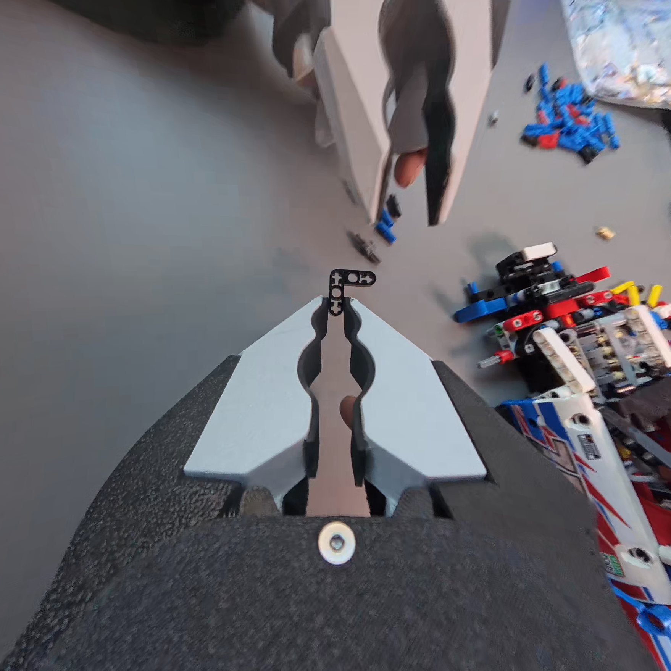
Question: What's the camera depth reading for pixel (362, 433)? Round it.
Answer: about 7 centimetres

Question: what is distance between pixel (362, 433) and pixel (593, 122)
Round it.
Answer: about 39 centimetres

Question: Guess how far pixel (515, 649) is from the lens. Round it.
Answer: about 4 centimetres

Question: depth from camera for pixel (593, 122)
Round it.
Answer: about 29 centimetres

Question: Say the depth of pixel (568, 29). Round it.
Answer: about 31 centimetres

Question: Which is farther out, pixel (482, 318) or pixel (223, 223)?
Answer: pixel (482, 318)

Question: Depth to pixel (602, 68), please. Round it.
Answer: about 30 centimetres

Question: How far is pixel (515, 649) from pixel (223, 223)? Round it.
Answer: about 20 centimetres

